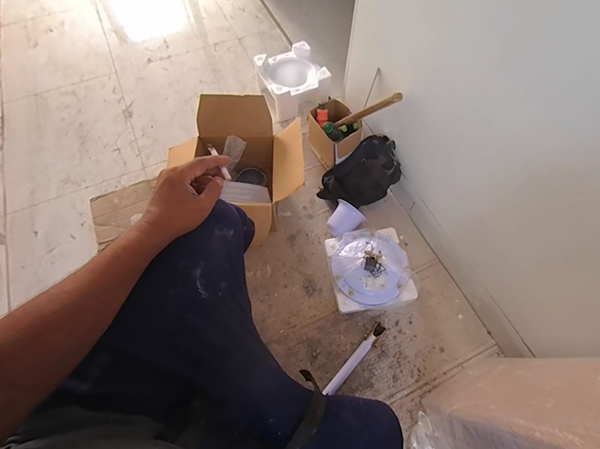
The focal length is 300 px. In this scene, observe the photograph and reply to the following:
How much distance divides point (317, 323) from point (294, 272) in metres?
0.149

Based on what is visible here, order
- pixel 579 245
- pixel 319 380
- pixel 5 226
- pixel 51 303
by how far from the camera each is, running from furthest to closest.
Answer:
pixel 5 226 > pixel 319 380 > pixel 579 245 > pixel 51 303

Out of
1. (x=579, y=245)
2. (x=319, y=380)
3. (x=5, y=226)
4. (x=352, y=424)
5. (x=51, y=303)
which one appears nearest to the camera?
(x=51, y=303)

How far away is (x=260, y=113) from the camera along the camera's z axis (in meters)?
0.763

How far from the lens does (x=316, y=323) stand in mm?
755

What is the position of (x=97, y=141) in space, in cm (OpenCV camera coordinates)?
(-68.8, -28.0, 102.9)

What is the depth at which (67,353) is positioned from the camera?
32.3 cm

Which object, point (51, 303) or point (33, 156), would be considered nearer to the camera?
point (51, 303)

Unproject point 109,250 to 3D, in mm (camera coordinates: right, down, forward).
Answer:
(-223, 31, 354)

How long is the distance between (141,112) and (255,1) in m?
0.745

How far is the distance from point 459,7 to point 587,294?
0.606 metres

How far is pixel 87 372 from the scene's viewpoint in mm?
365

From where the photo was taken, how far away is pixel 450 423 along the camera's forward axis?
0.543 m

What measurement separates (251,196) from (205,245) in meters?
0.454

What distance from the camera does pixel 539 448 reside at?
1.144ft

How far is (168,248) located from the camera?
15.54 inches

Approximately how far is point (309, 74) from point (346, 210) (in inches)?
20.67

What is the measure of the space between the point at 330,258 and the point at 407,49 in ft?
1.750

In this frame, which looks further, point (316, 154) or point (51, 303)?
point (316, 154)

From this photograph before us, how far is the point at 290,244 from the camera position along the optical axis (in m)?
0.853

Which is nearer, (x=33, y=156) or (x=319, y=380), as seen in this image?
(x=319, y=380)

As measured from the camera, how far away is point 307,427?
42.1 centimetres

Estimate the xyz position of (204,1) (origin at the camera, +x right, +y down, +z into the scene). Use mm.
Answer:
(-424, -993, 1362)
